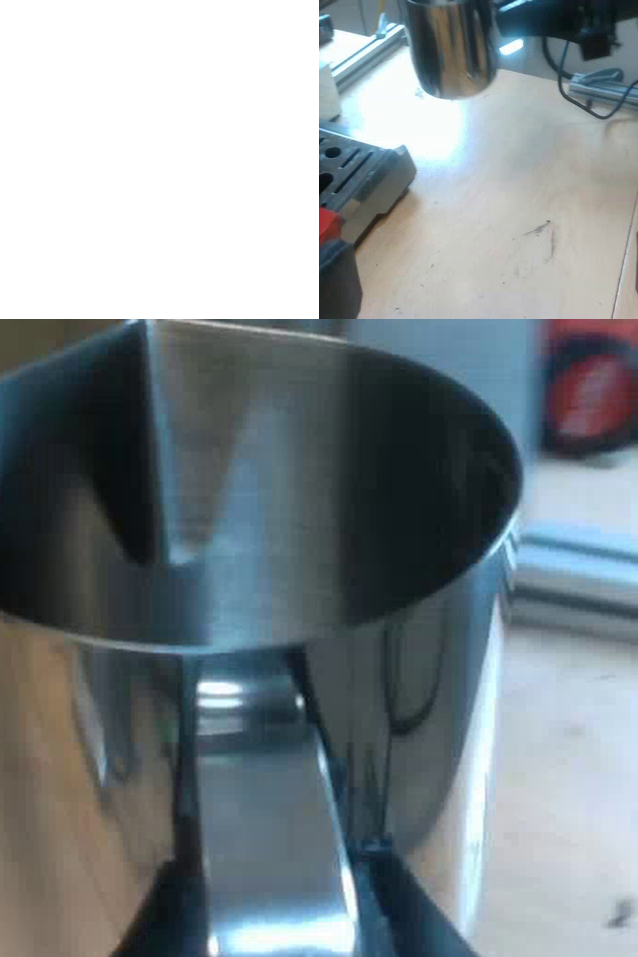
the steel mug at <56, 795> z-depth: 0.133 meters
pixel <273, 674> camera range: 0.120 meters
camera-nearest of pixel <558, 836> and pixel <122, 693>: pixel <122, 693>
